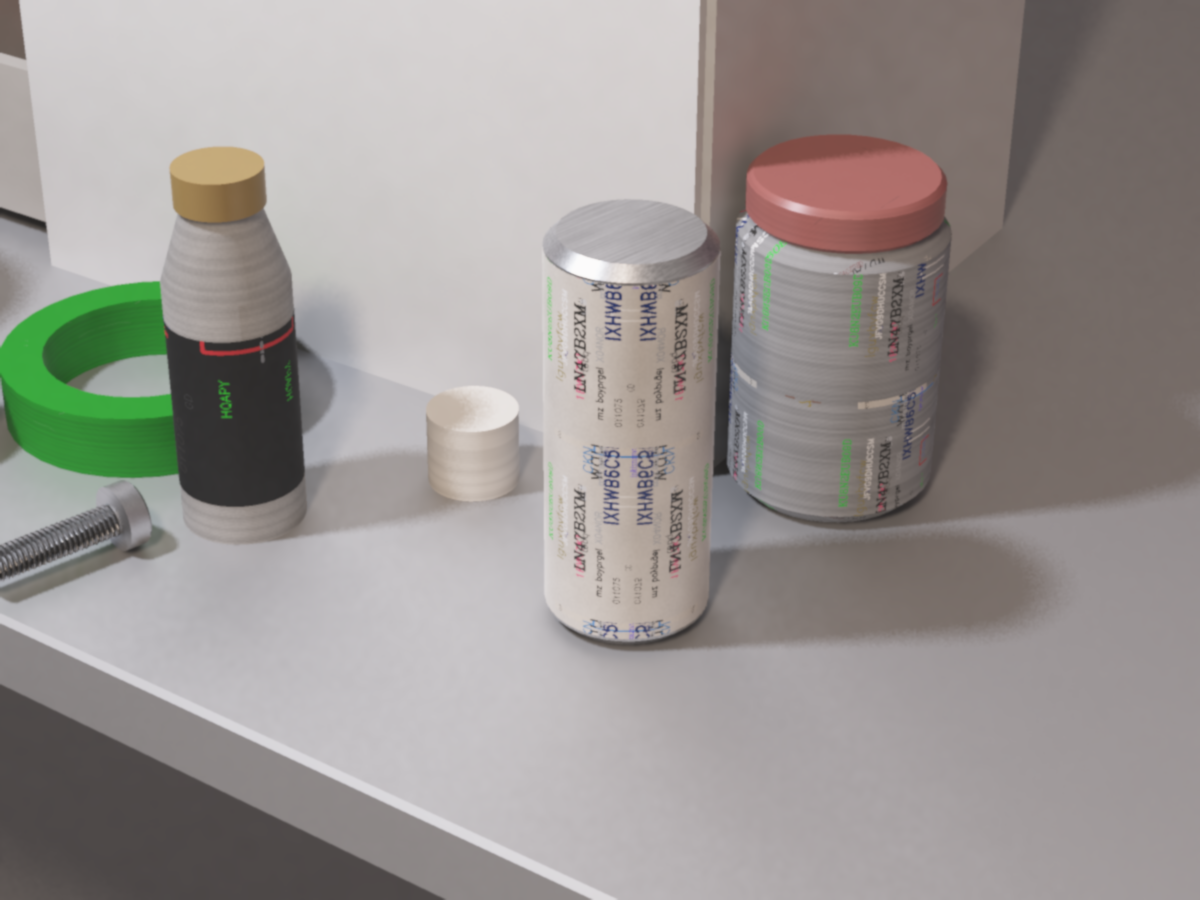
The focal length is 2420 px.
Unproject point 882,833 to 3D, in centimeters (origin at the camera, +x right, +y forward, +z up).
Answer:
(8.0, 68.8, -10.9)

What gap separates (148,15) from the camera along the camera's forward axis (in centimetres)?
90.4

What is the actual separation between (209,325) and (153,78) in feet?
0.592

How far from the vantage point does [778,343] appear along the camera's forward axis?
797 millimetres

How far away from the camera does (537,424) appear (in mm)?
882

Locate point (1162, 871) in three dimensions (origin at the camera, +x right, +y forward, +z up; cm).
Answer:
(15.7, 67.5, -11.8)

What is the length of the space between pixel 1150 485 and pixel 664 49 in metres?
0.236

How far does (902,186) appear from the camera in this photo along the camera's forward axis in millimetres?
786

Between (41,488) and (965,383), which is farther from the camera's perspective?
(965,383)

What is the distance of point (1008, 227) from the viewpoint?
1.034 metres

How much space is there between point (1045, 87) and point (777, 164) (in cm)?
41.0

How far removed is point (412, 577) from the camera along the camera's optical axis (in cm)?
80.0

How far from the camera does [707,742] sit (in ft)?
2.375

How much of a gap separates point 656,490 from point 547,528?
0.045 metres

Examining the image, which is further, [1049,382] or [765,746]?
[1049,382]

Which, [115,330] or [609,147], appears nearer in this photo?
[609,147]

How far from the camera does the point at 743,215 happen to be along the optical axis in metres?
0.808
